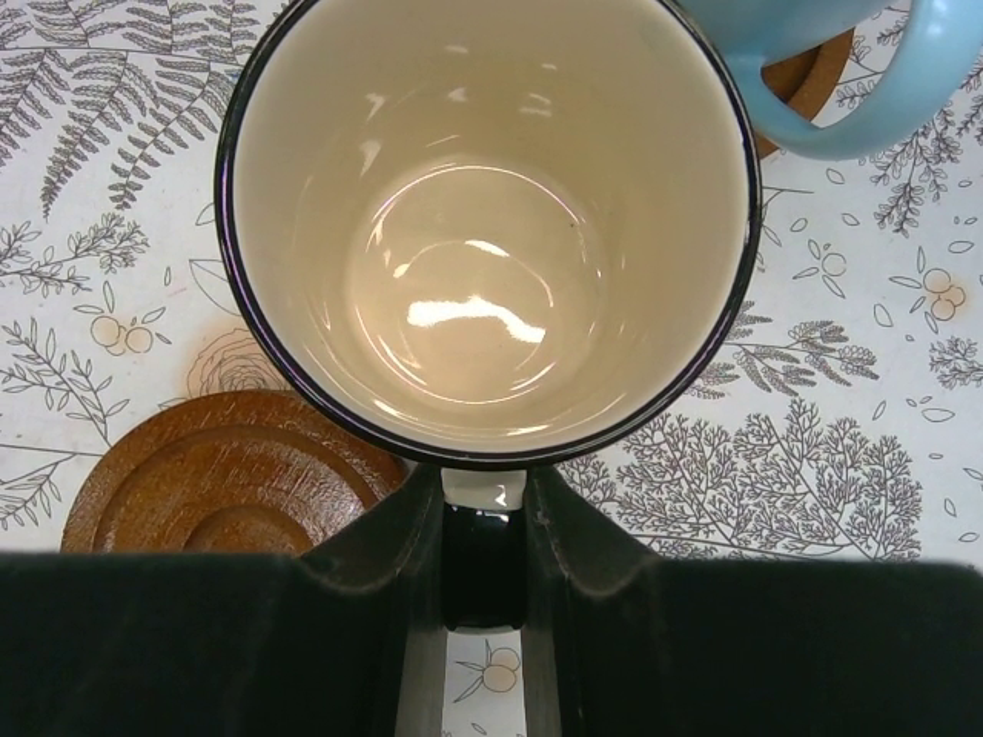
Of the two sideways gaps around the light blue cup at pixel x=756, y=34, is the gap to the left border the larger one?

Yes

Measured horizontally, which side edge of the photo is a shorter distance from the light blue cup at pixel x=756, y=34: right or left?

Right

